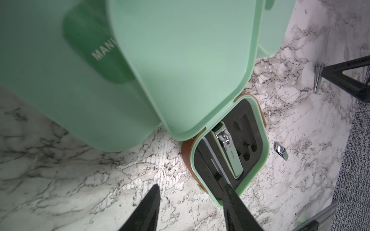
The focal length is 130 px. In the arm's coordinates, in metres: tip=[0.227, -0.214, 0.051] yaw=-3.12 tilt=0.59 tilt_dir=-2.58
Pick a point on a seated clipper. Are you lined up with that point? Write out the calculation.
Seated clipper: pixel (230, 154)
Where the gripper would land: (168, 164)
Error right in the image ≈ 0.070 m
Error up in the image ≈ 0.001 m
Image right, in the arm's axes = (cos(yaw), sin(yaw)) = (cos(-3.12), sin(-3.12)) = (-1.000, -0.022)
Image up, in the arm's axes = (-sin(yaw), cos(yaw)) = (0.022, -1.000)
Move = error right × image right + error up × image up = 0.070 × (-1.000, -0.022) + 0.001 × (0.022, -1.000) = (-0.070, -0.003) m
Goal = tip + move = (0.227, -0.214) + (-0.070, -0.003) = (0.157, -0.217) m
Length of the move = √((-0.070)² + (-0.003)²) = 0.070 m
Lined up (within 0.02 m)? 0.070 ≥ 0.02, so no
